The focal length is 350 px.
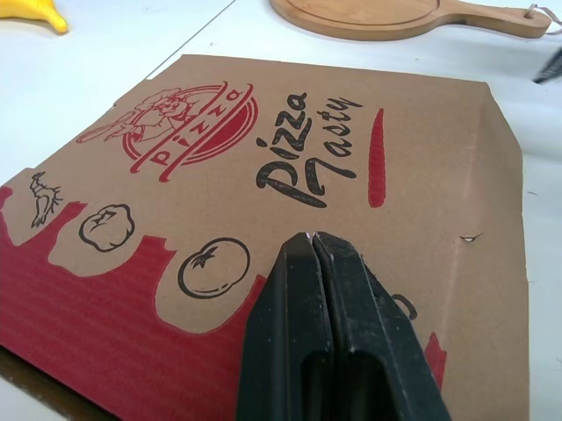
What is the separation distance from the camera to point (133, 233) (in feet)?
0.395

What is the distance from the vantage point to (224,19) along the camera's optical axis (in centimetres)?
35.8

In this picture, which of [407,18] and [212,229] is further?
[407,18]

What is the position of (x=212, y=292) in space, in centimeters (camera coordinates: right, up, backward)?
(-2.0, -2.3, -10.0)

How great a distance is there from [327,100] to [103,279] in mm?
119

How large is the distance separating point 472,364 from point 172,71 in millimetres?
218

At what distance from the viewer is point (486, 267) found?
0.108 metres

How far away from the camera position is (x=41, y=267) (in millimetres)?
115

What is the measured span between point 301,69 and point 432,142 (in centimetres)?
8.6

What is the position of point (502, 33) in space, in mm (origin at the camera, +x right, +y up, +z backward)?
(220, 177, -341)

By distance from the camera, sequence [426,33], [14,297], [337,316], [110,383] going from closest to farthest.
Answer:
[337,316] → [110,383] → [14,297] → [426,33]

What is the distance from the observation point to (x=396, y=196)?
0.120m

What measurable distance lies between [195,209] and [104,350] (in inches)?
2.06

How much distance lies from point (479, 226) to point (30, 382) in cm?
14.6

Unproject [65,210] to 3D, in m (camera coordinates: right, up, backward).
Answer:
(-0.083, 0.000, -0.133)

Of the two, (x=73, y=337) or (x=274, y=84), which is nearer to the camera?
(x=73, y=337)

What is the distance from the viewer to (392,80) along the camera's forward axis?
0.172 m

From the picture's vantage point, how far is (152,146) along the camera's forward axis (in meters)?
0.157

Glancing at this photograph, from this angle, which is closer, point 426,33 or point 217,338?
point 217,338

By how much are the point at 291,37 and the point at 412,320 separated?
0.315 m

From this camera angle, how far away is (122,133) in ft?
0.553

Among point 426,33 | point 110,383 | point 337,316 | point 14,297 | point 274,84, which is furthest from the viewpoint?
point 426,33

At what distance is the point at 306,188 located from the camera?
12.6 cm
